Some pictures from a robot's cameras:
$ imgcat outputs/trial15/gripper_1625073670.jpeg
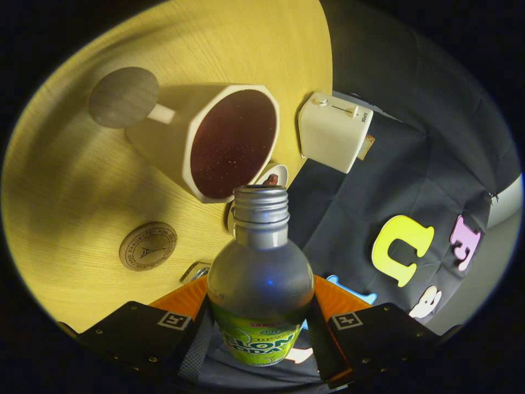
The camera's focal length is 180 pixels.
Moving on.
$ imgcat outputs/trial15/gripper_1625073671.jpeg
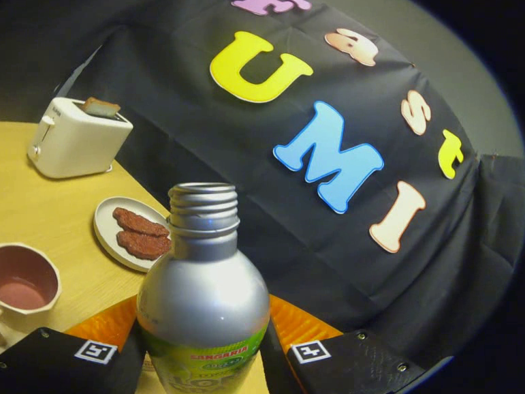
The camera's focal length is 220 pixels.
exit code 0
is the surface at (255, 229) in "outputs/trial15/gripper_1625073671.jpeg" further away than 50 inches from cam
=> no
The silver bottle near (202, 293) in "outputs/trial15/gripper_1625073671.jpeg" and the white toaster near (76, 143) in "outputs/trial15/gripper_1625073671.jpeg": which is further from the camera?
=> the white toaster
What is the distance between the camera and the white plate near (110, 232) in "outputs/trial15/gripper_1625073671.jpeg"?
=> That's 12.4 inches.
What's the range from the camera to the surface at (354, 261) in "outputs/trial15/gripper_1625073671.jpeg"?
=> 29.0 inches, roughly.
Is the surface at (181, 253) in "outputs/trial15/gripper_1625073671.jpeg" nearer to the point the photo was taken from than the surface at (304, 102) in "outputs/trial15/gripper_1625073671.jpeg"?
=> yes
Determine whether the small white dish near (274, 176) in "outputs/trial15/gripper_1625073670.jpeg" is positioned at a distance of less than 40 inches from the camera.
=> yes
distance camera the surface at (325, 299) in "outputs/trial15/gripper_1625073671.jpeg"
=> Estimated at 29.3 inches.
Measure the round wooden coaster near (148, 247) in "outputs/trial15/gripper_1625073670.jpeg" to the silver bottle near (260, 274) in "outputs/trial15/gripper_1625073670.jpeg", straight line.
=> About 6.9 inches, straight-line.
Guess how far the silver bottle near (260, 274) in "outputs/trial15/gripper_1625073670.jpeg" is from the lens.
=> The silver bottle near (260, 274) in "outputs/trial15/gripper_1625073670.jpeg" sits about 3.2 inches away.
